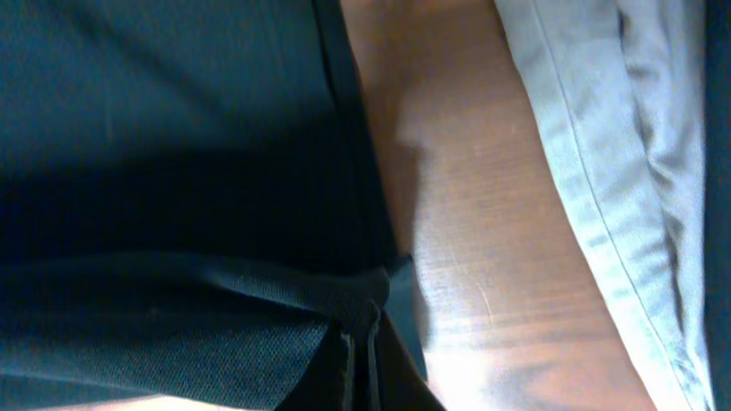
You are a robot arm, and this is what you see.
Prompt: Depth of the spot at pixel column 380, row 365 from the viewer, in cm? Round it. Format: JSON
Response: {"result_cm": 7}

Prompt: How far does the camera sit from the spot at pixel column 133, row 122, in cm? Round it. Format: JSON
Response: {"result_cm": 15}

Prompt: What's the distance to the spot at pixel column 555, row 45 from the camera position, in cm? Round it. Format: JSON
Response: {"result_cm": 13}

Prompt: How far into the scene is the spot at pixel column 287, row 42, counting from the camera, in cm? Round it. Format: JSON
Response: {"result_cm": 14}

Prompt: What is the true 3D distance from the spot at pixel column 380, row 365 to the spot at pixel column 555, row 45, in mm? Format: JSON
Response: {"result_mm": 122}

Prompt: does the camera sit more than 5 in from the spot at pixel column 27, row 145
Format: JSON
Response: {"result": true}

